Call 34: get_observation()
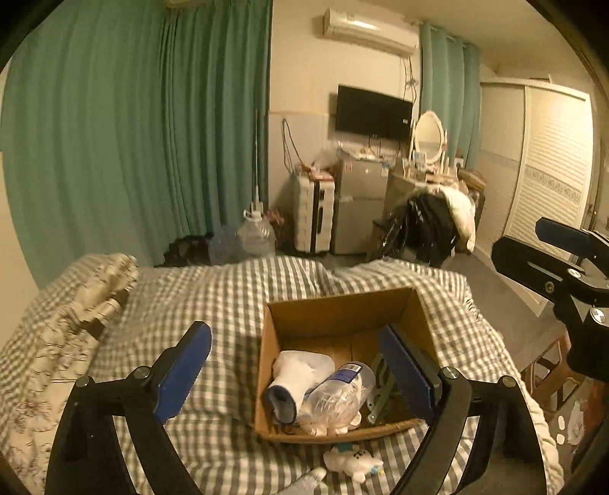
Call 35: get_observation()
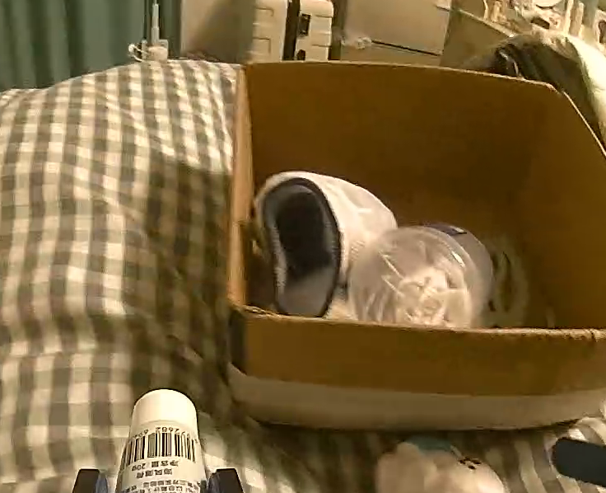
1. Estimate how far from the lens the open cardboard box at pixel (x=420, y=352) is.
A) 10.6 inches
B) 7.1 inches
B)
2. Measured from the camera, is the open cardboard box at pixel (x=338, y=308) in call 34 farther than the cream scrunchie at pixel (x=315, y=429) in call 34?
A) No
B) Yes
B)
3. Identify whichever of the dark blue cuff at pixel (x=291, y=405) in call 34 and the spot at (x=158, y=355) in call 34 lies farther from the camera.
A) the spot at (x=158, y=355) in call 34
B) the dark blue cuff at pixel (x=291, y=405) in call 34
A)
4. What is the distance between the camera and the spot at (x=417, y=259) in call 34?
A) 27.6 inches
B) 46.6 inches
B)
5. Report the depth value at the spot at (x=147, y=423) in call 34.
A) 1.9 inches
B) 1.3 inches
A)
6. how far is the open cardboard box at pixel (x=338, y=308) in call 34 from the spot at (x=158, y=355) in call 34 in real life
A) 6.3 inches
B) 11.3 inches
B)
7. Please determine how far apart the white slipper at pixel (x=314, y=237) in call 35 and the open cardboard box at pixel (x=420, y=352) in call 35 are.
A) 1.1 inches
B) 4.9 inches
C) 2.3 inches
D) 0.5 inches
C)
